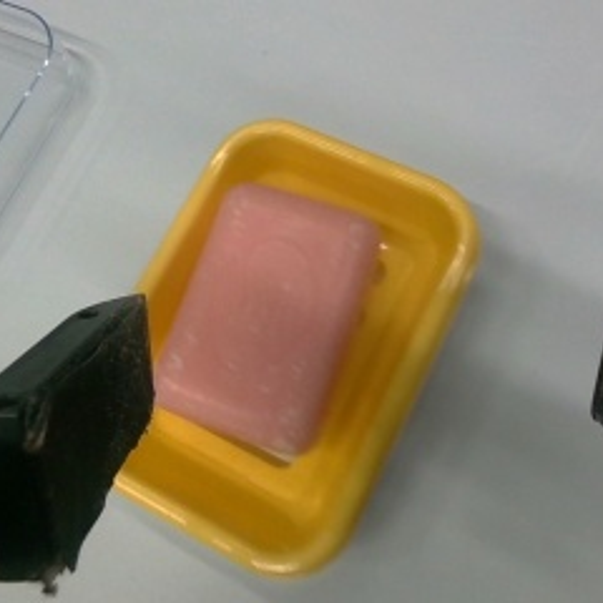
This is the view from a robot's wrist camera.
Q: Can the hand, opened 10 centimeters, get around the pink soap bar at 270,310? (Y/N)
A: Y
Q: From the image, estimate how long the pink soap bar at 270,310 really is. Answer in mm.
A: 75 millimeters
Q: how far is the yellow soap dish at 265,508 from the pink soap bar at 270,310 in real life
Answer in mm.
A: 63 millimeters
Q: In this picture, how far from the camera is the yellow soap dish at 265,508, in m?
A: 0.170 meters
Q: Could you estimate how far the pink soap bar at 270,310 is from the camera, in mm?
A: 163 millimeters
